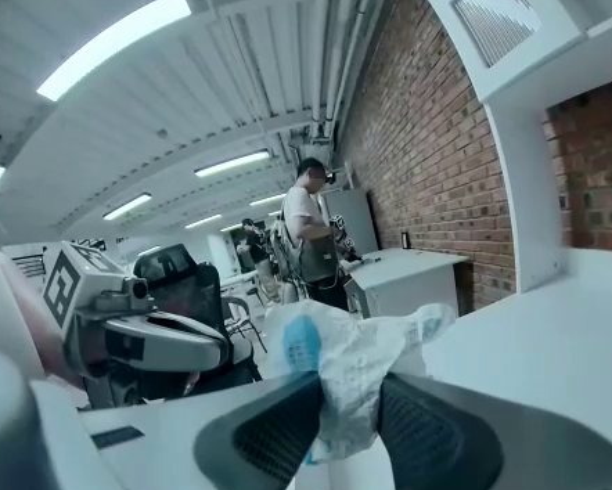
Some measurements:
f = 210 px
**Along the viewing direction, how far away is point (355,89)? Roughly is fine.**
Approx. 199 cm.

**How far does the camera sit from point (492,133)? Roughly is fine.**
Approx. 60 cm.

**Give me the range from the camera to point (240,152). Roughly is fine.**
Approx. 349 cm.

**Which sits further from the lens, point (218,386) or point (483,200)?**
Point (218,386).

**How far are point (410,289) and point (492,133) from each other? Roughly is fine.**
Approx. 81 cm.

